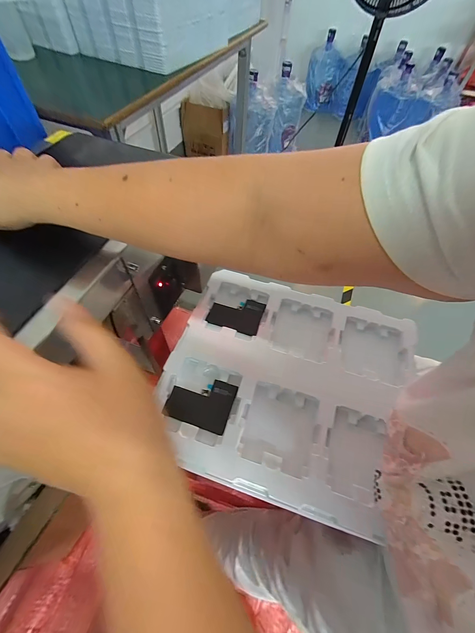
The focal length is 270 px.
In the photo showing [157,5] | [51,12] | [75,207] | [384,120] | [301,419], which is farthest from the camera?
[384,120]

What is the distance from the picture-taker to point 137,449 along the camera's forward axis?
0.141m

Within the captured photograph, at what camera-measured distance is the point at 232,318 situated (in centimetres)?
39.6

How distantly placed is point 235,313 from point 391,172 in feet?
0.941

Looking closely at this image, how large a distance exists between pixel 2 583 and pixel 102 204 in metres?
0.599

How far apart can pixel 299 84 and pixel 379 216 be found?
2014mm

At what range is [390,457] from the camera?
23.7cm

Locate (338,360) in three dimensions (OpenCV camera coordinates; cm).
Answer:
(13.6, 6.0, 35.9)

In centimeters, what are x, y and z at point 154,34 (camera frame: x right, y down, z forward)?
(-18.5, -62.9, 59.3)

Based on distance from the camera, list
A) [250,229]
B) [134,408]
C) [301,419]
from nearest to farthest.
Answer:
1. [134,408]
2. [250,229]
3. [301,419]

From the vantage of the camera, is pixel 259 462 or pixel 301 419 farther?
pixel 301 419

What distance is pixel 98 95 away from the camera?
2.460ft

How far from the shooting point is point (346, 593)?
0.336m

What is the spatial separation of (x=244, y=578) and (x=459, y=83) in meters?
2.801

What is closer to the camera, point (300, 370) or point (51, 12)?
point (300, 370)

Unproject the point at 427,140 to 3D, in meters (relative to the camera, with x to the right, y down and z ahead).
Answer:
(0.094, -0.087, 0.131)

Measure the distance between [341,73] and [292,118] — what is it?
3.062 feet

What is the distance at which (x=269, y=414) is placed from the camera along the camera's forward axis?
32.6cm

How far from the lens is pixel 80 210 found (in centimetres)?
21.3

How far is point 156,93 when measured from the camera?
57.9cm

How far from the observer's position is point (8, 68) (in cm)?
43.4

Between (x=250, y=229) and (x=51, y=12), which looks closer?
(x=250, y=229)

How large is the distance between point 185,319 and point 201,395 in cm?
71.0
